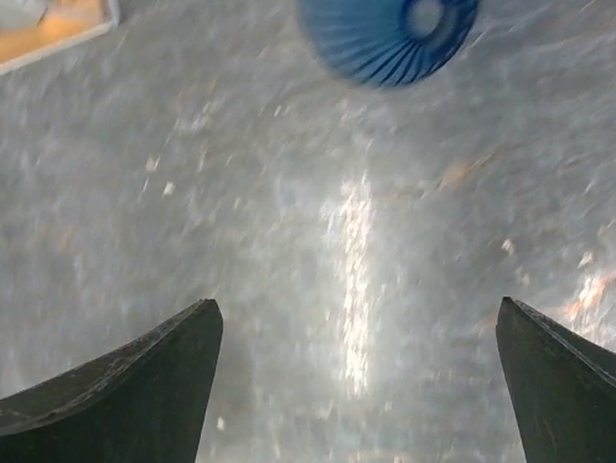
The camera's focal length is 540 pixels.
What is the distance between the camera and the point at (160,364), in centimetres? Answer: 10.8
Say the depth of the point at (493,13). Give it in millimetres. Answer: 314
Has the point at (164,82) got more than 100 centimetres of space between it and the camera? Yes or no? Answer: no
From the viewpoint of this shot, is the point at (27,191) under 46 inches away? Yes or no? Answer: yes
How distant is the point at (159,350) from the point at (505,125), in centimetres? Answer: 27.6
